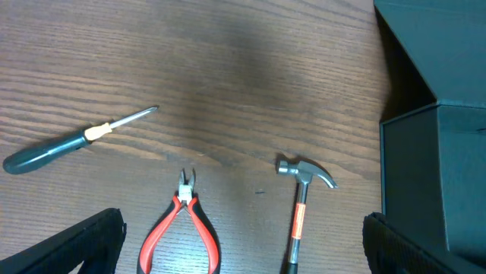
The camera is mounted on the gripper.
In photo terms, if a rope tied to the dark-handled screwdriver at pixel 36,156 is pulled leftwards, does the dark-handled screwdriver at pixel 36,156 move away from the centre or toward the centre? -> away from the centre
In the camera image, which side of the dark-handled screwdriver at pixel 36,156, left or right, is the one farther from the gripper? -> left
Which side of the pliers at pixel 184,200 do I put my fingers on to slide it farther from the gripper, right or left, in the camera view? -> right
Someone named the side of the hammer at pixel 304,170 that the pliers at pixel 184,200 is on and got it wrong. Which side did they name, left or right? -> right
